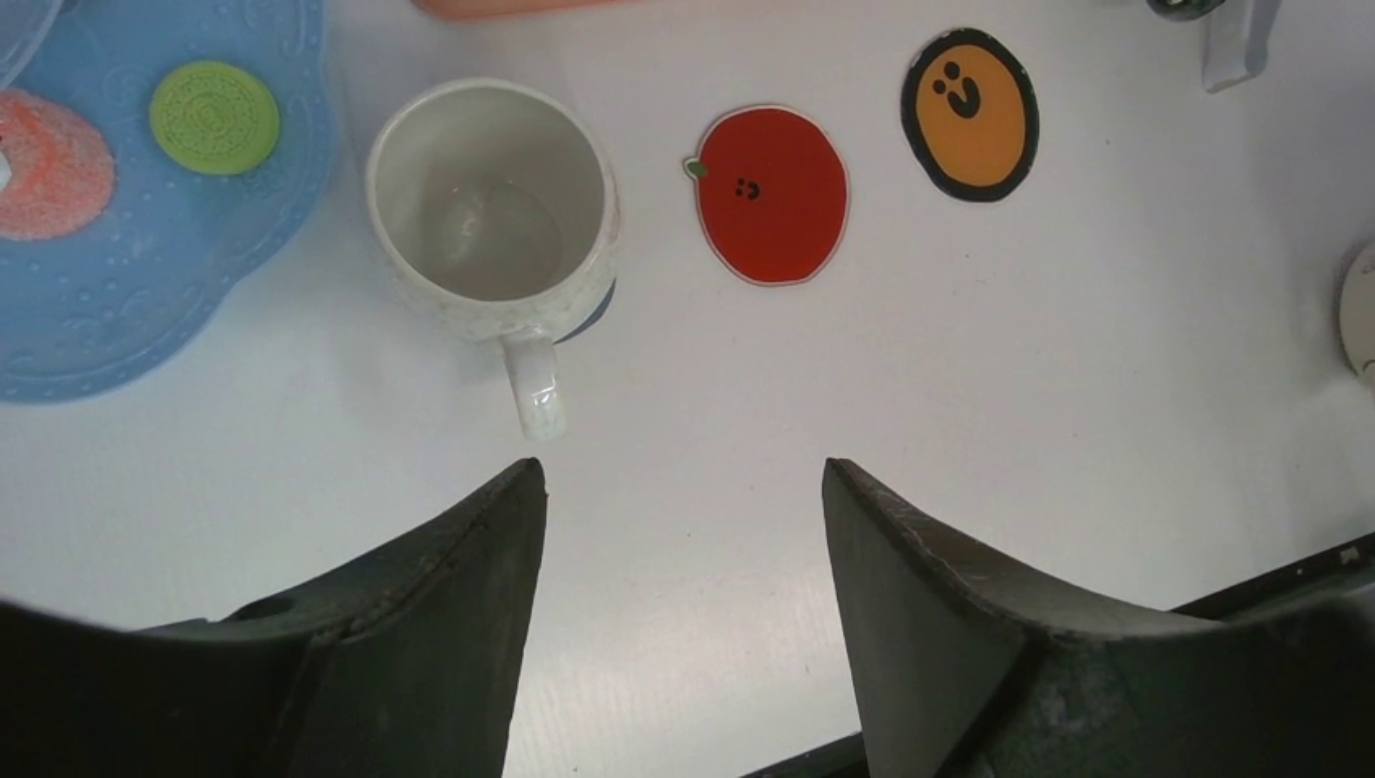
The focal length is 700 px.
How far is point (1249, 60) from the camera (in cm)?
38.7
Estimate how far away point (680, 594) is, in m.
0.33
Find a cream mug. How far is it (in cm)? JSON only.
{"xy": [488, 170], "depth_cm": 28.8}
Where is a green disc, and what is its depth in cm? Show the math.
Location: (213, 112)
Endpoints: (190, 169), (239, 70)
Size in pixels = sqrt((239 - 190)^2 + (169 - 70)^2) = 110 px
Real size ≈ 4.4 cm
Distance = focal length * real size / size in pixels = 700 * 4.4 / 110 = 28.0 cm
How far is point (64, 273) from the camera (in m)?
0.27
